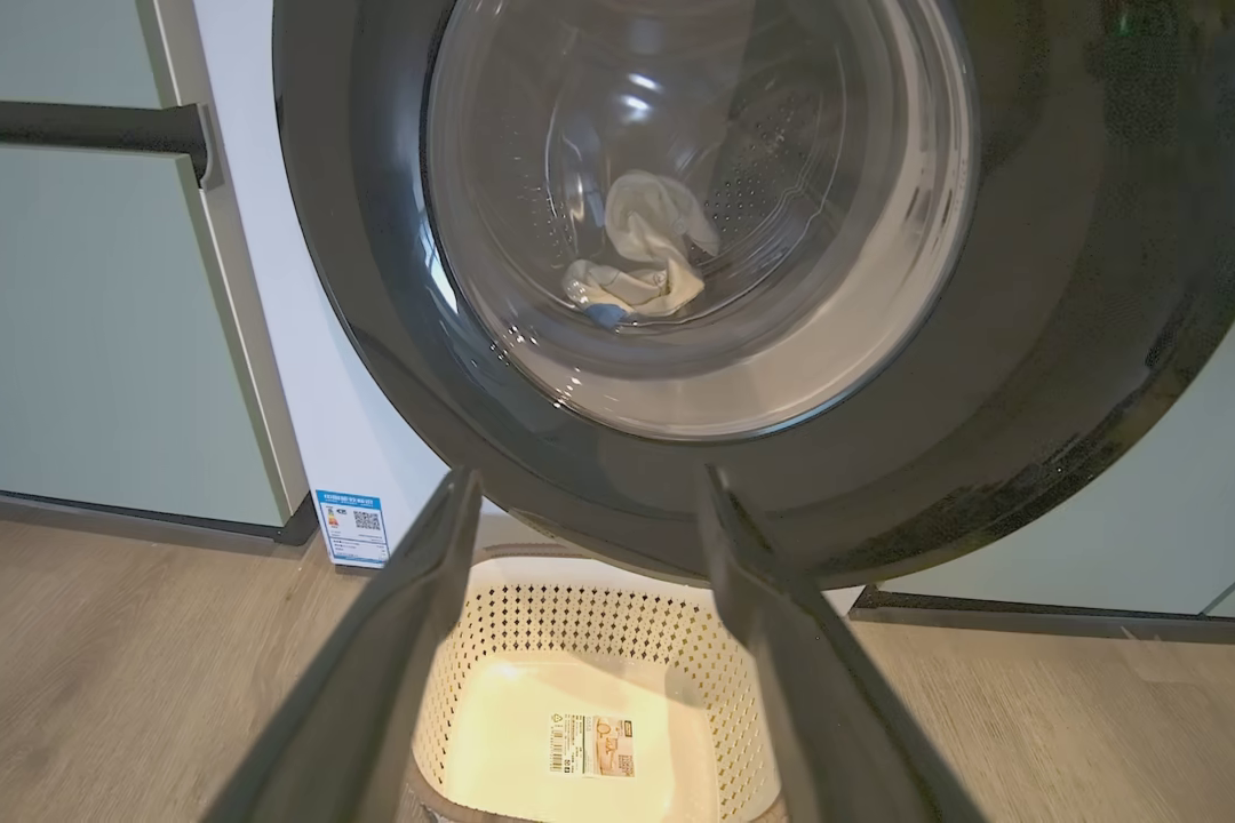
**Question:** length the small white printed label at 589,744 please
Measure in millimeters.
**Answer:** 77 millimeters.

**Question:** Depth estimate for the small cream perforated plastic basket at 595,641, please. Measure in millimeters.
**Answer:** 571 millimeters.

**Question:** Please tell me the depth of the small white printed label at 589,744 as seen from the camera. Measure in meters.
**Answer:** 0.513 meters.

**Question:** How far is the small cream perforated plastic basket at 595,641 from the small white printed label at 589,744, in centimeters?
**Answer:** 9.2 centimeters.

